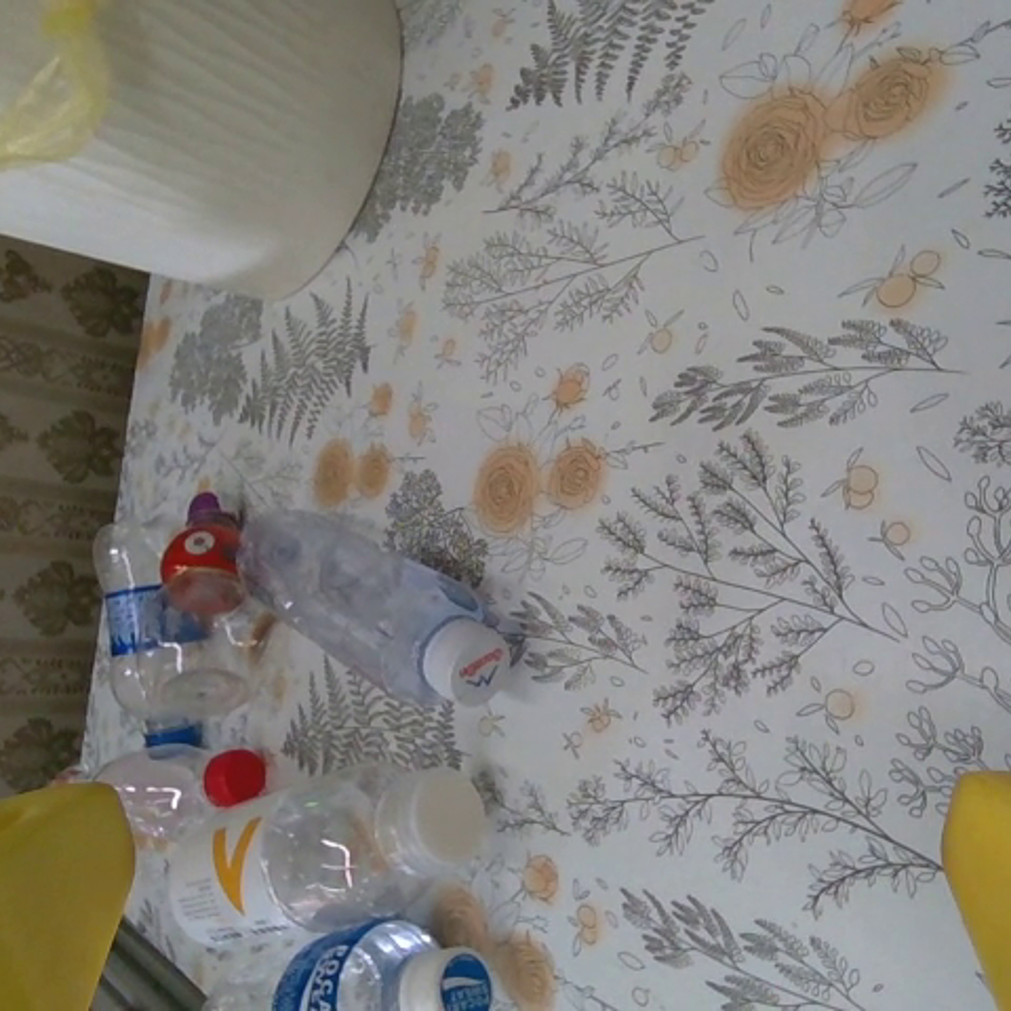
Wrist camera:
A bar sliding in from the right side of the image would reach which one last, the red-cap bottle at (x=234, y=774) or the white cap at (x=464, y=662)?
The red-cap bottle.

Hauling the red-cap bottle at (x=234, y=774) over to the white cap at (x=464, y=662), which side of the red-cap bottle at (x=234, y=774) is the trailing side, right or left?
Left.

